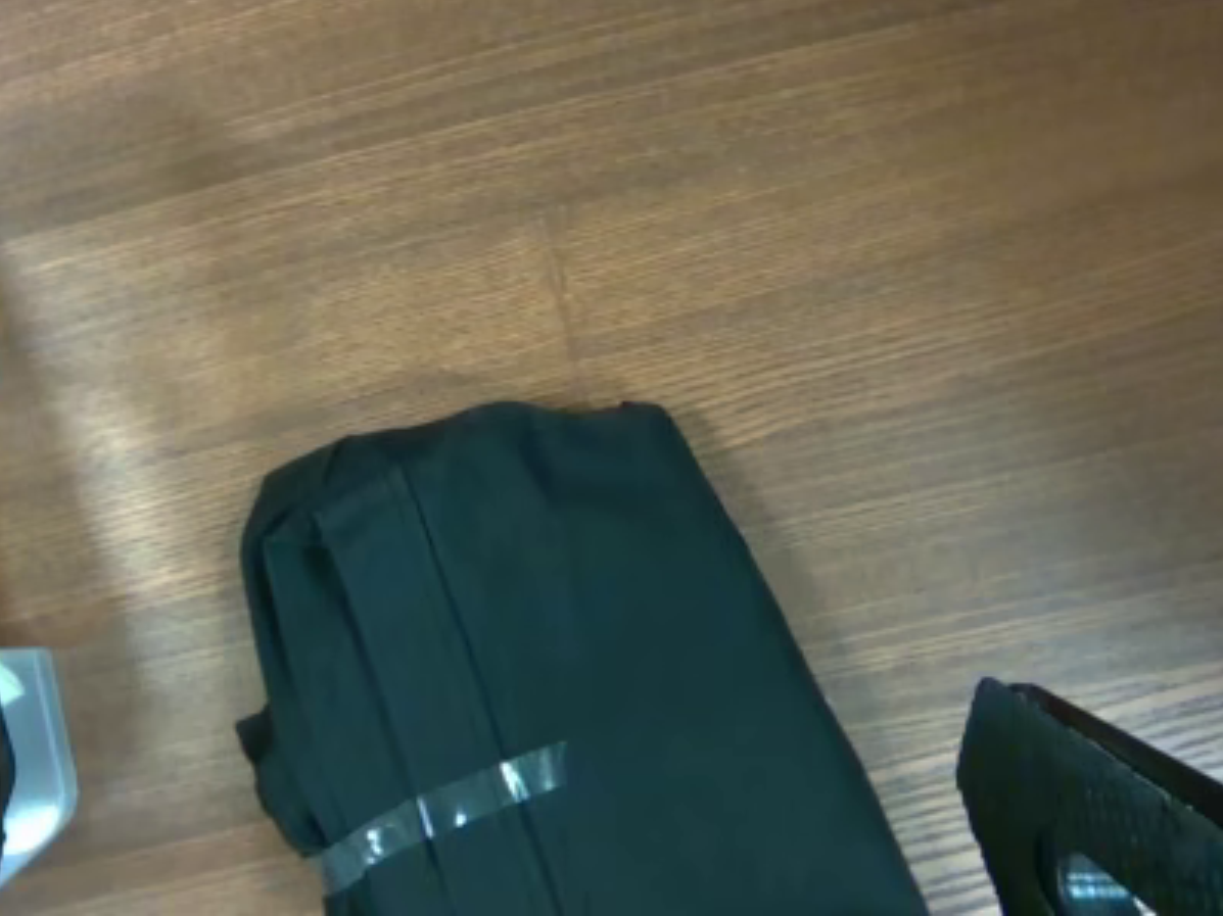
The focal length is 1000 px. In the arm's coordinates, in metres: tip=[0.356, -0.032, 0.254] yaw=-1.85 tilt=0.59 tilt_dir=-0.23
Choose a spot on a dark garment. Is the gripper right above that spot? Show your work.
Dark garment: at (507, 592)
Where the gripper would land: (536, 582)
Gap right in the image ≈ -0.008 m
Gap up in the image ≈ -0.003 m
Image right, in the arm's axes = (cos(yaw), sin(yaw)) = (cos(-1.85), sin(-1.85)) = (-0.276, -0.961)
Image up, in the arm's axes = (-sin(yaw), cos(yaw)) = (0.961, -0.276)
Move = gap right * image right + gap up * image up = -0.008 * (-0.276, -0.961) + (-0.003) * (0.961, -0.276) = (-0.001, 0.009) m
New position = tip + move = (0.356, -0.032) + (-0.001, 0.009) = (0.355, -0.023) m
Distance to move = sqrt((-0.001)^2 + 0.009^2) = 0.009 m
Lined up (within 0.02 m)? 0.009 < 0.02, so yes
